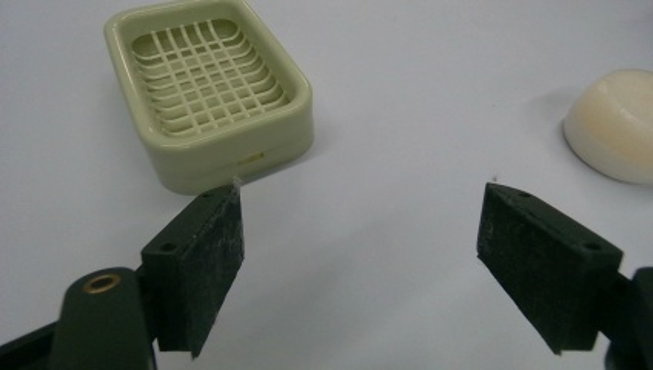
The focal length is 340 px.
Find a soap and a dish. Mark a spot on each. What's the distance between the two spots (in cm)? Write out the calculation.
Soap: pixel (613, 122), depth ≈ 17.4 cm
Dish: pixel (208, 88), depth ≈ 18.8 cm
Offset in the image plane ≈ 21.8 cm
Depth offset = 18.8 - 17.4 = 1.4 cm
Total distance = √(offset in the image plane² + depth offset²) = √(21.8² + 1.4²) = 21.8 cm
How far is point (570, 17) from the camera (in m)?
0.296
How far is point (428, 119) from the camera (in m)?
0.209
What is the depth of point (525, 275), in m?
0.079
